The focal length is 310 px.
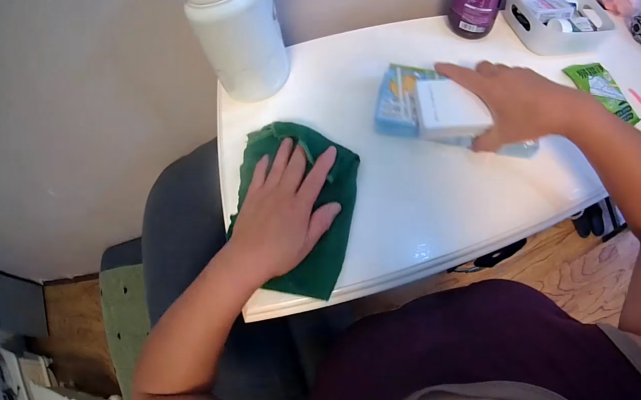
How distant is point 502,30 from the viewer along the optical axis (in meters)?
0.39

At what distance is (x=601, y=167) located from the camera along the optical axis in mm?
208

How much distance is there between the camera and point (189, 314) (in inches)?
10.84

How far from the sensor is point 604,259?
3.811ft

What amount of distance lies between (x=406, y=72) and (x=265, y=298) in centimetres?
31.0

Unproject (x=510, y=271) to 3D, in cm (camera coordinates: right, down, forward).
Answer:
(89.0, 37.8, 127.6)

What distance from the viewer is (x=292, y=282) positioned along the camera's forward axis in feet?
1.03

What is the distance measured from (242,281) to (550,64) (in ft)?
1.74

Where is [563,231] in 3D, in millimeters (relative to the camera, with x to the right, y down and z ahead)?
(1300, 219, 1318)

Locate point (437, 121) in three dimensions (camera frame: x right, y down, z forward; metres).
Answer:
(0.116, -0.078, 0.289)

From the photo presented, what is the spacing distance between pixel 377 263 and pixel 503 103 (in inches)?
8.27

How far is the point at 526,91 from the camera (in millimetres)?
231

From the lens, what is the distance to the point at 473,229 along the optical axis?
0.31 metres

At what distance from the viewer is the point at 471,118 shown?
0.28 meters

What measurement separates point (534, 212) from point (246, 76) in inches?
15.59

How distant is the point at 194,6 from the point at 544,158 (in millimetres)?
456

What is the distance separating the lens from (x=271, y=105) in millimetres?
402

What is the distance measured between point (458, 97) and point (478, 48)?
0.574 feet
